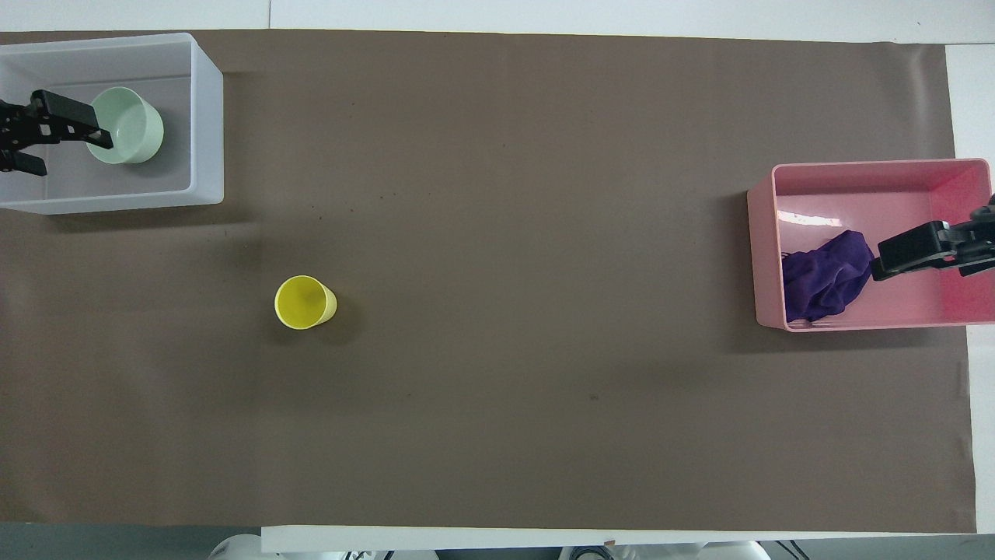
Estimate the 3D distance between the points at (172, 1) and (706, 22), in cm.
90.0
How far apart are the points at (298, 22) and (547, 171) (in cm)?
48.3
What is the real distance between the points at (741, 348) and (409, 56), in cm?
72.1
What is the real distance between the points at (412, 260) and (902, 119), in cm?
84.1
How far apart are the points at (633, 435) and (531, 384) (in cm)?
17.8
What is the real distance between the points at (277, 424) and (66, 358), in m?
0.356
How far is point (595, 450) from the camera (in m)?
0.832
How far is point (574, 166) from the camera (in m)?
0.871
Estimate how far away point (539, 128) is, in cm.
87.6
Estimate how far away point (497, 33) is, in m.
0.883
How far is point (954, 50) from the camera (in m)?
0.887
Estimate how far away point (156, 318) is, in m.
0.842
